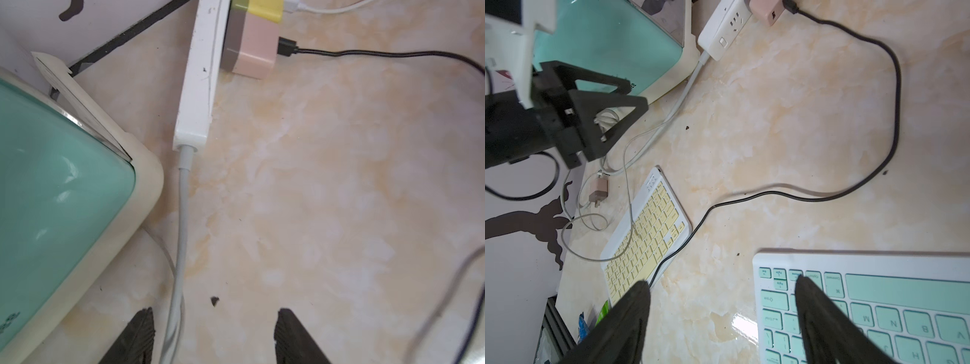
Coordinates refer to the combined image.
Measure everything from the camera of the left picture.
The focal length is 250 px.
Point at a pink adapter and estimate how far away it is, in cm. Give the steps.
Location: (254, 46)
Edge pixels: (224, 39), (277, 49)
Span in pixels = sqrt((277 - 224)^2 + (49 - 39)^2) = 54 px
Physical span ≈ 4.4 cm
Depth = focal length * physical span / span in pixels = 250 * 4.4 / 54 = 20.4 cm
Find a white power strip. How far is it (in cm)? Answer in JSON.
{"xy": [199, 71], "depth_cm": 18.8}
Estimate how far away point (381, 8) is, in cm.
23.1
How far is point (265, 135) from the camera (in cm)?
21.7
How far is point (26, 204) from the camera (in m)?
0.112
